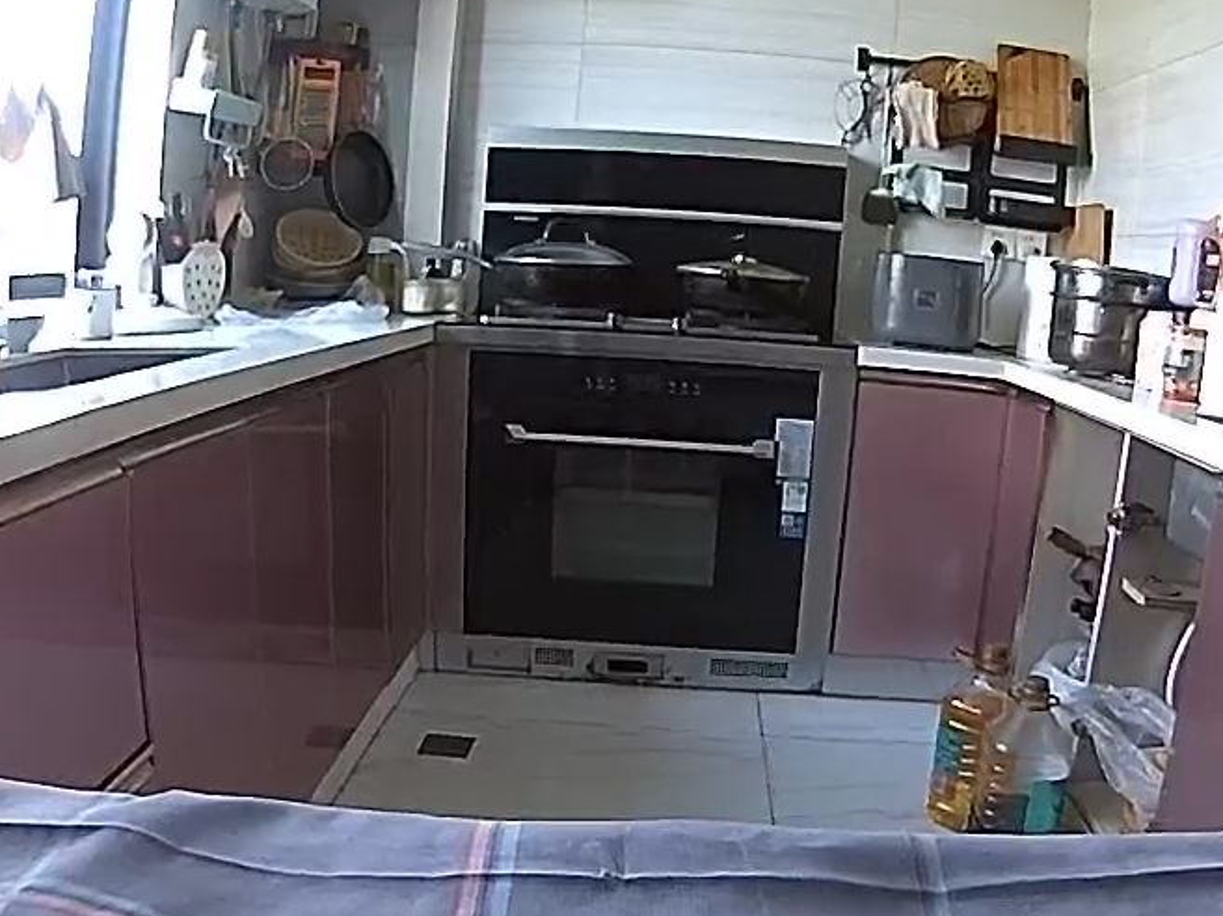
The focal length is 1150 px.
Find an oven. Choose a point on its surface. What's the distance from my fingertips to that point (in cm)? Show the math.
Where the fingertips would meet: at (737, 910), depth ≈ 13.1 cm
Oven: at (641, 511), depth ≈ 250.0 cm
Ahead = object depth - fingertip depth = 250.0 - 13.1 = 236.9 cm
Right of the fingertips ≈ -21.5 cm
Down from the fingertips ≈ -25.3 cm
Total distance = √(ahead² + right² + down²) = √(236.9² + (-21.5)² + (-25.3)²) = 239.2 cm
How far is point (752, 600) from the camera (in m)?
2.572
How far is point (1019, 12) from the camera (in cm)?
271.2
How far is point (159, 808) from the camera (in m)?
0.407
